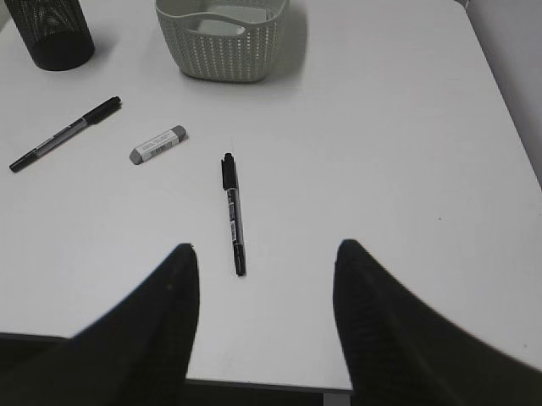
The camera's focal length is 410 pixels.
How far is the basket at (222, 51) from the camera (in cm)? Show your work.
Actual size ≈ 13.6 cm
Edge pixels: (166, 41), (282, 41)
Size in pixels = 282 - 166 = 116 px
Distance = focal length * actual size / size in pixels = 410 * 13.6 / 116 = 48.1 cm
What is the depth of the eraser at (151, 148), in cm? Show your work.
Actual size ≈ 6.8 cm
Edge pixels: (130, 160), (186, 129)
Size in pixels = sqrt((186 - 130)^2 + (160 - 129)^2) = 64 px
Distance = focal length * actual size / size in pixels = 410 * 6.8 / 64 = 43.6 cm
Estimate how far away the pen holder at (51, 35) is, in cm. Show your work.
Actual size ≈ 7.5 cm
Edge pixels: (23, 40), (84, 18)
Size in pixels = sqrt((84 - 23)^2 + (40 - 18)^2) = 65 px
Distance = focal length * actual size / size in pixels = 410 * 7.5 / 65 = 47.3 cm
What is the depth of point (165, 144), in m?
0.447
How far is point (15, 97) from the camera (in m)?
0.497
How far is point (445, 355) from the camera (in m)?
0.067
